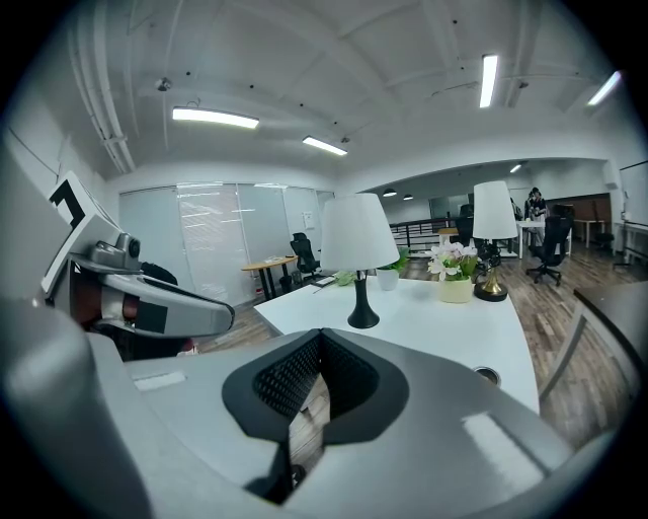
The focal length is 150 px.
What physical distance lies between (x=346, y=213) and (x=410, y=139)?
13.126 ft

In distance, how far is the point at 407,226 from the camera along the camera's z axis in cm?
374.3

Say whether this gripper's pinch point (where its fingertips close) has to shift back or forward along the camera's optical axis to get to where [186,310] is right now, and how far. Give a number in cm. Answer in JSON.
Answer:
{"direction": "back", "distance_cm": 2.3}

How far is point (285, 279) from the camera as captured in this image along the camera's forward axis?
8.730 feet

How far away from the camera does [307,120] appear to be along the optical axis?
8.718 feet

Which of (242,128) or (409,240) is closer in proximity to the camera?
(242,128)

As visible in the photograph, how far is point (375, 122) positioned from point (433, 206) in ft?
8.60

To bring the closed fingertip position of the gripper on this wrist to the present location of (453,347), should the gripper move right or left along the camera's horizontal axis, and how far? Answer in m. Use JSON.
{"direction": "right", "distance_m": 0.296}

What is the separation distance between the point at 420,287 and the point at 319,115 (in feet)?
12.36

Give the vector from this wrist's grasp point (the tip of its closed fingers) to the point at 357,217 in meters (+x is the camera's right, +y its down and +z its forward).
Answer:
(0.083, -0.138, 0.216)

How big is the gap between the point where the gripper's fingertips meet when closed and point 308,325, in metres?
0.39

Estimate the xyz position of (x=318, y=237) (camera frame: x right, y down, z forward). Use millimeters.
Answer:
(-115, -502, 4016)

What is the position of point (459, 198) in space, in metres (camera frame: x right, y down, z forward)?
(3.418, -1.467, 2.954)

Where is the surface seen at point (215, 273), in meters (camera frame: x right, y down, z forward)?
(-1.875, 0.288, 2.348)

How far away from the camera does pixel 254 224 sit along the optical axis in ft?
9.51

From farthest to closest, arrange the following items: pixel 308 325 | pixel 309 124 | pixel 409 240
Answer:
pixel 409 240 > pixel 309 124 > pixel 308 325

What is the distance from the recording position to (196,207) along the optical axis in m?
2.15

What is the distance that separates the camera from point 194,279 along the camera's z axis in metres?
2.10

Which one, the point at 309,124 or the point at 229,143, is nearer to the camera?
the point at 229,143

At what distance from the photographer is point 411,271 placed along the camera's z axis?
284.8 cm

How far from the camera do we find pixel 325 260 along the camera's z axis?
0.37 m

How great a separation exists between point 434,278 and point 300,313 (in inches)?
102.92

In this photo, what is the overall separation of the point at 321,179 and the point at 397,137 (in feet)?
7.49

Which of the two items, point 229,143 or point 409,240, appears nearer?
point 229,143

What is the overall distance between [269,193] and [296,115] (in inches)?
69.16

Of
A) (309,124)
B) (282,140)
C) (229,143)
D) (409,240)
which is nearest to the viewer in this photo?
(229,143)

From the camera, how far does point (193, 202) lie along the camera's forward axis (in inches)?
83.18
